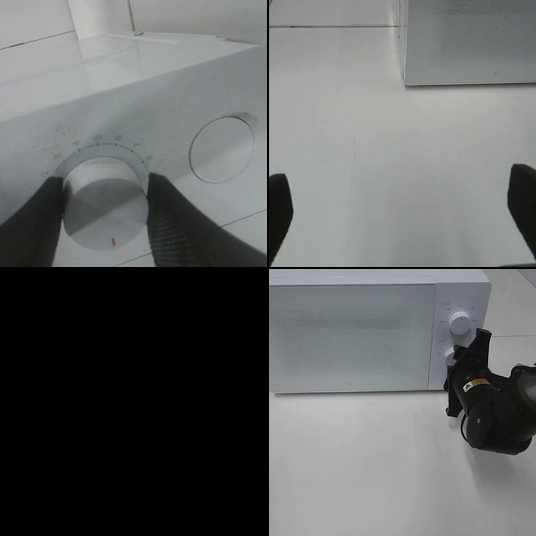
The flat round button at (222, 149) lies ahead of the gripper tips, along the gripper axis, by 23 millimetres.
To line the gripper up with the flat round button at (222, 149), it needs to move 59 millimetres right.
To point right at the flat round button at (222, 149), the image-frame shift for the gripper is up.
